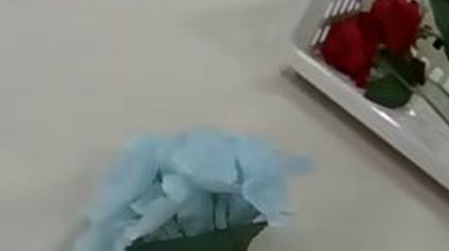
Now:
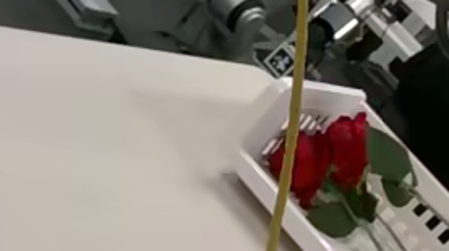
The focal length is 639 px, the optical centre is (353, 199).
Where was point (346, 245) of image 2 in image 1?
[404, 113]
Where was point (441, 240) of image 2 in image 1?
out of view
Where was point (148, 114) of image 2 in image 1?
[204, 32]
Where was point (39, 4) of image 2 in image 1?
out of view
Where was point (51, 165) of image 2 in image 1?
[144, 101]
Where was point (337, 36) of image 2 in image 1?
out of view
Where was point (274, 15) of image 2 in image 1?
out of view
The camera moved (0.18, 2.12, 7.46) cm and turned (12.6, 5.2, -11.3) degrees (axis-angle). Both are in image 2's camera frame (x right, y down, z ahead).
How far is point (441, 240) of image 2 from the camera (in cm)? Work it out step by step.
Same point in image 1: out of view, so can't triangulate
Depth by eye ~ 86.1 cm
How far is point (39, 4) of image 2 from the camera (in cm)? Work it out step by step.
Same point in image 1: out of view, so can't triangulate
Depth by eye ~ 236.3 cm
